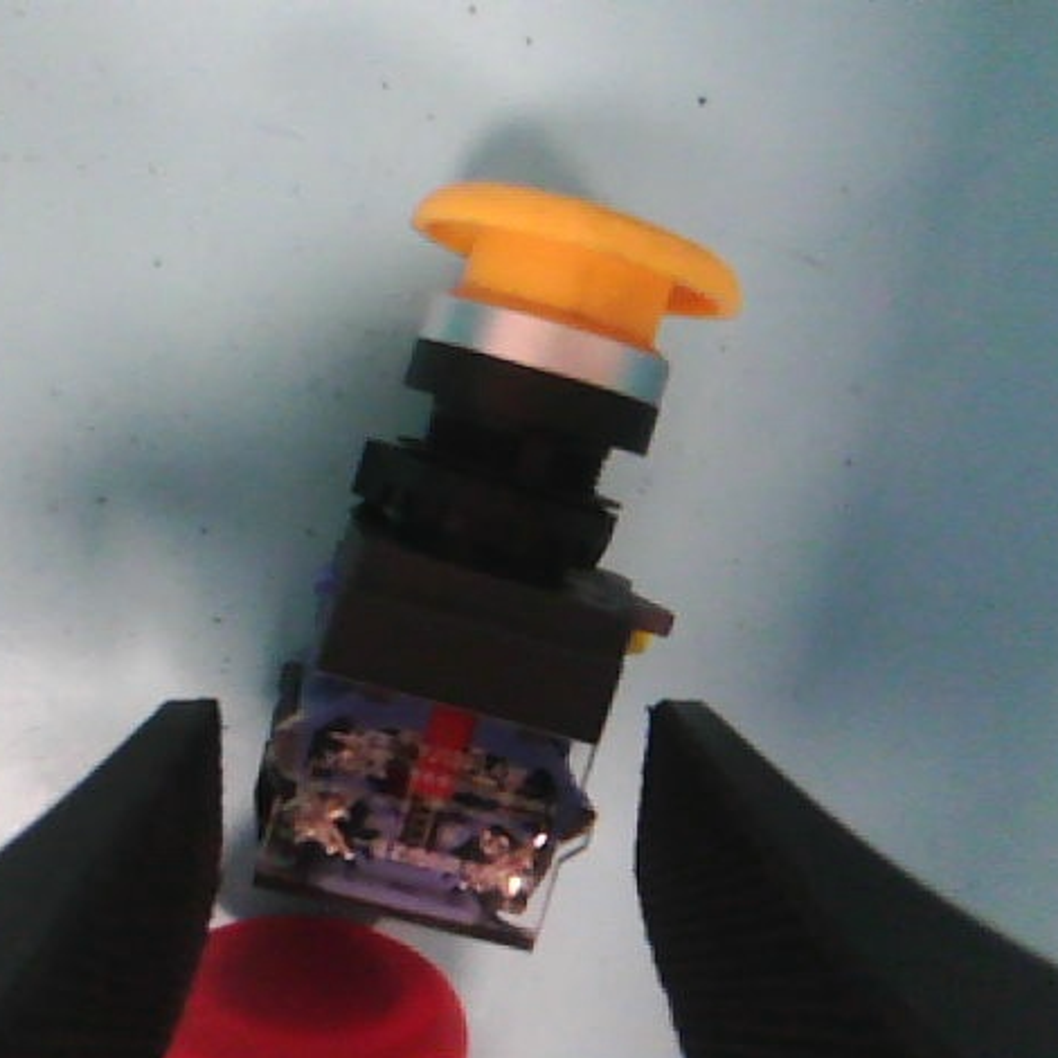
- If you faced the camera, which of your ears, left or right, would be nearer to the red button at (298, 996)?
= right
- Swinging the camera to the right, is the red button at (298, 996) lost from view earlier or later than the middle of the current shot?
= earlier
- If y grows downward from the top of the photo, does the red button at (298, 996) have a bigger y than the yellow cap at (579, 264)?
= yes
